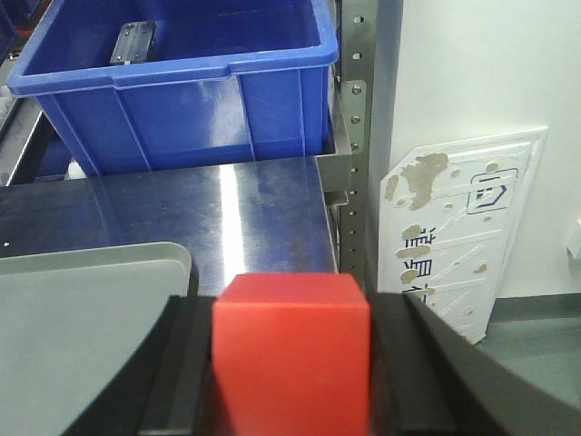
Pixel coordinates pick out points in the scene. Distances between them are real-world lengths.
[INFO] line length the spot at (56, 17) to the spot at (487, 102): 68.0 centimeters
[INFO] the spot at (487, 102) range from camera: 79.9 centimeters
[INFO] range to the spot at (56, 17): 57.2 centimeters
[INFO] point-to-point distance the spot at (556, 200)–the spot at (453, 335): 103.0 centimeters
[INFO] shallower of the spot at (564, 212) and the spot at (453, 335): The spot at (453, 335)
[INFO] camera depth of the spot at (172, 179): 55.5 centimeters
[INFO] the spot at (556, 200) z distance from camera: 96.9 centimeters
